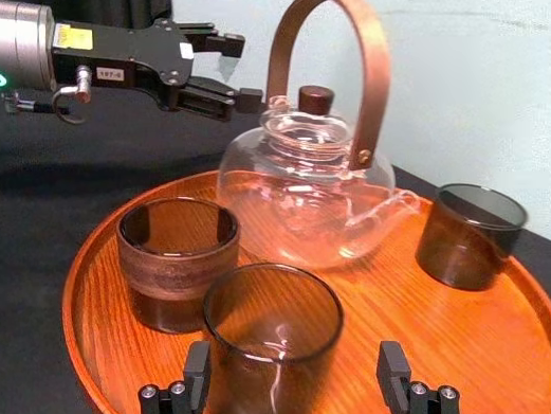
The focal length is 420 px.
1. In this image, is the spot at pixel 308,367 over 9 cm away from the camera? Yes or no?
Yes.
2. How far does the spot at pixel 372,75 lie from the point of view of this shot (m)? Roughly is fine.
0.26 m.
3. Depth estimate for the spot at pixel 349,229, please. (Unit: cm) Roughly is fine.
29 cm.
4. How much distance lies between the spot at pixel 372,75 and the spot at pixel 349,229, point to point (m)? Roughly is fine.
0.10 m.
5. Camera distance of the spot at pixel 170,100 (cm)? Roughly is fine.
31 cm.
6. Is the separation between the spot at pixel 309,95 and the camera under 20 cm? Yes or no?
No.
